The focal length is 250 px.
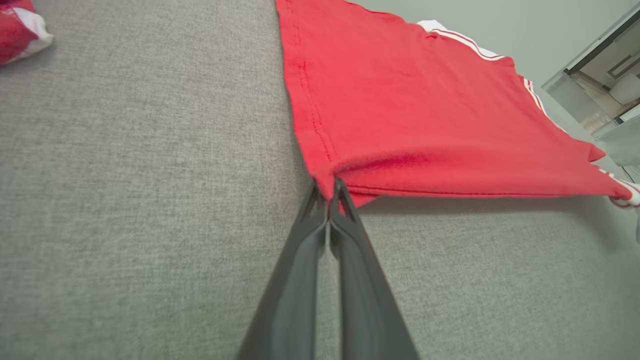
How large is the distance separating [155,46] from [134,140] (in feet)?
0.246

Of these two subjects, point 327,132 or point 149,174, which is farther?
point 327,132

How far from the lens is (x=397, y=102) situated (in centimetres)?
20.1

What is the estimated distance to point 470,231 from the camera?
16.1cm

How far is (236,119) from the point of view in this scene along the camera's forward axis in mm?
141

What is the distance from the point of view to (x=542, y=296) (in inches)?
6.26

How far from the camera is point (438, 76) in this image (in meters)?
0.259

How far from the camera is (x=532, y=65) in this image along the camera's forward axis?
2.913ft

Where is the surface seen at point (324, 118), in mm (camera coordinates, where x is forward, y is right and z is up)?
(164, 3, 36)

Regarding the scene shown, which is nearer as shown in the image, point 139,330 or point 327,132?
point 139,330

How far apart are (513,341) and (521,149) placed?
0.173 metres

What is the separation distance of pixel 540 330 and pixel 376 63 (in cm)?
23.1

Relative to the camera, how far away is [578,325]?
161 millimetres

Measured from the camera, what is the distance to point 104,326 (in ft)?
0.262

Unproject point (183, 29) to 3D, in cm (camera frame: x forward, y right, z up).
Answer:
(16.8, -9.6, 10.1)

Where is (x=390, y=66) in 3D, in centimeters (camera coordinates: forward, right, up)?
(22.9, 6.6, 10.1)

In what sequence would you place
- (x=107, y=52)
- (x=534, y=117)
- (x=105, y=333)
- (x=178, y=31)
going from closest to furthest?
(x=105, y=333) < (x=107, y=52) < (x=178, y=31) < (x=534, y=117)

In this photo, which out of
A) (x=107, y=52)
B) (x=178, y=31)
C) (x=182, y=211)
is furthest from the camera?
(x=178, y=31)

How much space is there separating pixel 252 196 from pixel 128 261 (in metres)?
0.054

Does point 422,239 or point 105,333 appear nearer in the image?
point 105,333

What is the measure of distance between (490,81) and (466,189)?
23.0 centimetres

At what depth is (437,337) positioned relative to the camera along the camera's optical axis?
0.121 meters

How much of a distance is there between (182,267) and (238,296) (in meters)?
0.025
